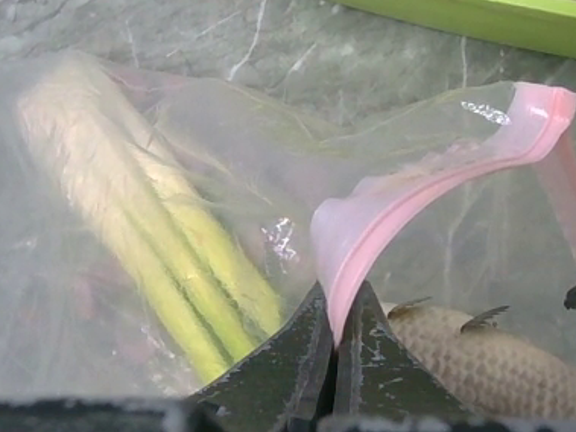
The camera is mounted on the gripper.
[request] What's the as-the-crow-flies distance from the point at (x=523, y=2) to the point at (x=116, y=332) in inches?
[reply] 10.5 inches.
[request] Camera-to-point at (x=9, y=154) range in inches?
[reply] 15.9 inches.
[request] The point at (x=412, y=15) is how far from the point at (x=125, y=186) in inches?
[reply] 7.4 inches.
[request] What's the 3D distance the point at (x=9, y=154) to the point at (x=146, y=260) in inches?
[reply] 4.4 inches.
[request] Can you tell how far the point at (x=28, y=57) is from the camera in inches?
[reply] 16.5 inches.
[request] Checking: how far is the point at (x=412, y=15) from my camera right now in inches?
[reply] 14.3 inches.
[request] I need to know which of the point at (x=125, y=186) and the point at (x=523, y=2) is farther from the camera.
[reply] The point at (x=125, y=186).
[request] For this image, is the point at (x=146, y=260) less than 30 inches away from the camera?
[reply] Yes.
